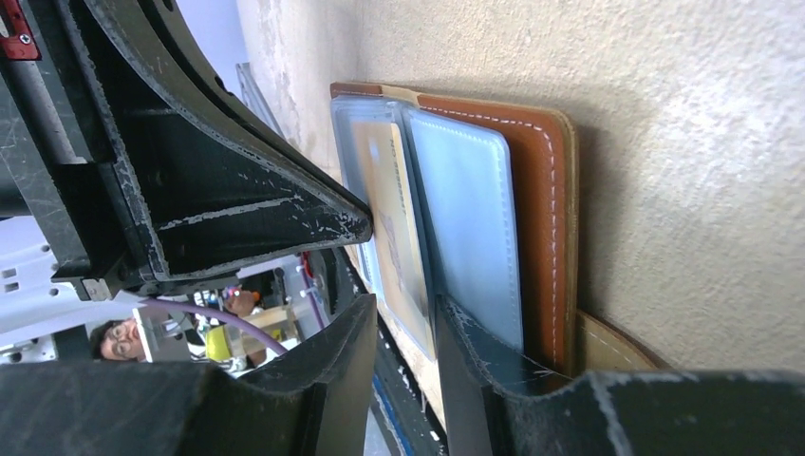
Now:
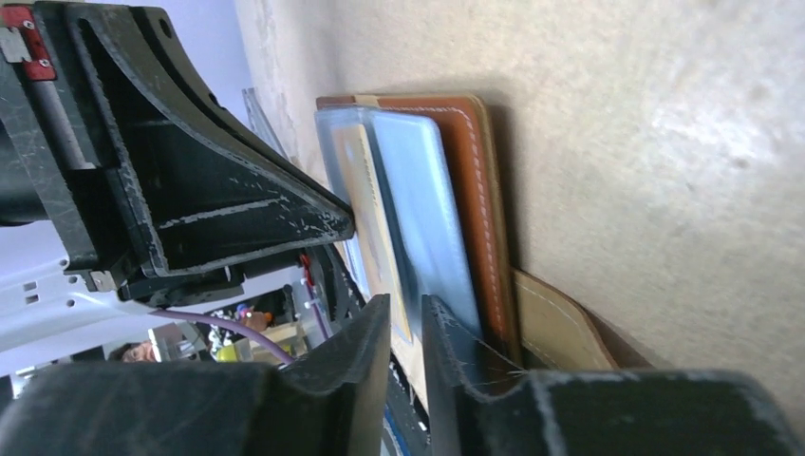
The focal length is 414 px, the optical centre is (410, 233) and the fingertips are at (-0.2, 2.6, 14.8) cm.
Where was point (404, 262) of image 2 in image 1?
[432, 274]
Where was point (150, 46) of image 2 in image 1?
[150, 21]
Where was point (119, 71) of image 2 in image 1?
[114, 51]
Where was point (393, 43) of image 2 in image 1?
[440, 31]
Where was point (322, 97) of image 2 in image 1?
[338, 83]
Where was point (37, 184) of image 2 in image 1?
[19, 181]
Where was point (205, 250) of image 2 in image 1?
[209, 252]
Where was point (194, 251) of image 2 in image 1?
[197, 253]
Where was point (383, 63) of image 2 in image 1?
[422, 52]
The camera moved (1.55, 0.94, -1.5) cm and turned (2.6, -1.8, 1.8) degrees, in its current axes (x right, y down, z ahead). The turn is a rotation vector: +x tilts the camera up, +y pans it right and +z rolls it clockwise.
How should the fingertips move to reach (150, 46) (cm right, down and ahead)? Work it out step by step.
Same point in image 1: (150, 21)
Lens distortion: small
Corrected for the turn = (150, 21) rotated by (-2.6, 1.8, -1.8) degrees = (167, 56)
Shift in x = 167 - 150 = 17 px
Pixels from centre = 167 - 410 = -243 px
Depth = (focal length * move right - pixels from centre * move ahead) / shift = (414 * 1.55 - (-243) * (-1.5)) / 17 = (641.7 - 364.5) / 17 = 277.2 / 17 = 16.3 cm
Right of the camera ≈ -10.4 cm
Down from the camera ≈ -7.6 cm
Offset = (right, down, depth) - fingertips = (-10.4, -7.6, 16.3) - (-0.2, 2.6, 14.8) = (-10.2, -10.2, 1.5) cm
Between the fingers? no
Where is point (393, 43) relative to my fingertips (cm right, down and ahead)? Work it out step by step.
Same point in image 1: (440, 31)
Lens distortion: small
Corrected for the turn = (440, 31) rotated by (-2.6, 1.8, -1.8) degrees = (446, 52)
Shift in x = 446 - 393 = 53 px
Pixels from centre = 446 - 410 = 36 px
Depth = (focal length * move right - pixels from centre * move ahead) / shift = (414 * 1.55 - 36 * (-1.5)) / 53 = (641.7 - (-54)) / 53 = 695.7 / 53 = 13.1 cm
Right of the camera = (x - centre x) * depth / focal length = (393 - 410) * 13.1 / 414 = -0.5 cm
Down from the camera = (y - centre y) * depth / focal length = (43 - 233) * 13.1 / 414 = -6.0 cm
Offset = (right, down, depth) - fingertips = (-0.5, -6.0, 13.1) - (-0.2, 2.6, 14.8) = (-0.3, -8.6, -1.7) cm
Between the fingers? no
